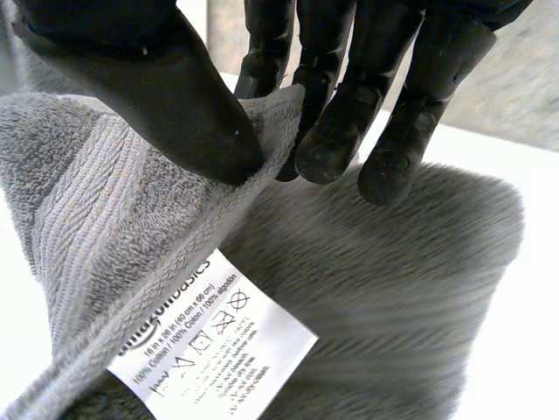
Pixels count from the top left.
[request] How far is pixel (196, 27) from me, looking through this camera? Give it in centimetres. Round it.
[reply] 87 centimetres
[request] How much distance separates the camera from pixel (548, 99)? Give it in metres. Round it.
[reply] 0.55 metres
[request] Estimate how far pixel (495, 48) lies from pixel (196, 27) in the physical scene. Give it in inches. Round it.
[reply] 26 inches
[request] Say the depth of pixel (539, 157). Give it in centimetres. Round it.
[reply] 53 centimetres
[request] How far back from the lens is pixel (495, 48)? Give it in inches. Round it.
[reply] 22 inches
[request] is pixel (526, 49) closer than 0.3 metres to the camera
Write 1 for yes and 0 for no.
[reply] 0
